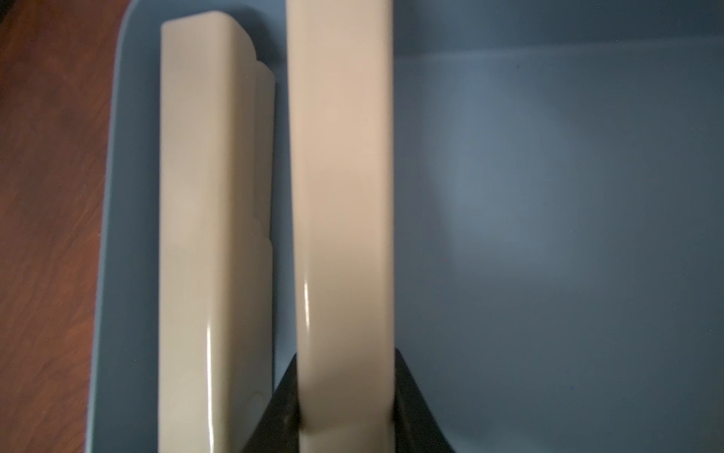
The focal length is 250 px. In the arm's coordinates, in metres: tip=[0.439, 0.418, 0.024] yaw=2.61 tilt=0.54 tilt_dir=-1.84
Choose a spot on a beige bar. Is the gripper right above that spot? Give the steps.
Beige bar: at (341, 196)
Going straight down, the gripper lands at: (355, 369)
Error right in the image ≈ 0.002 m
Error up in the image ≈ 0.057 m
Image right, in the arm's axes = (cos(yaw), sin(yaw)) = (cos(2.61), sin(2.61)) = (-0.862, 0.507)
Image up, in the arm's axes = (-sin(yaw), cos(yaw)) = (-0.507, -0.862)
Move = error right * image right + error up * image up = 0.002 * (-0.862, 0.507) + 0.057 * (-0.507, -0.862) = (-0.031, -0.048) m
Target = tip + move = (0.439, 0.418) + (-0.031, -0.048) = (0.408, 0.370) m
Distance to move = sqrt((-0.031)^2 + (-0.048)^2) = 0.057 m
Lined up (within 0.02 m)? 0.057 >= 0.02, so no
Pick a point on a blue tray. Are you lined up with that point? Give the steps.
Blue tray: at (548, 196)
Going straight down, the gripper lands at: (355, 369)
Error right in the image ≈ 0.070 m
Error up in the image ≈ 0.061 m
Image right, in the arm's axes = (cos(yaw), sin(yaw)) = (cos(2.61), sin(2.61)) = (-0.862, 0.507)
Image up, in the arm's axes = (-sin(yaw), cos(yaw)) = (-0.507, -0.862)
Move = error right * image right + error up * image up = 0.070 * (-0.862, 0.507) + 0.061 * (-0.507, -0.862) = (-0.091, -0.017) m
Target = tip + move = (0.439, 0.418) + (-0.091, -0.017) = (0.348, 0.401) m
Distance to move = sqrt((-0.091)^2 + (-0.017)^2) = 0.093 m
Lined up (within 0.02 m)? 0.093 >= 0.02, so no
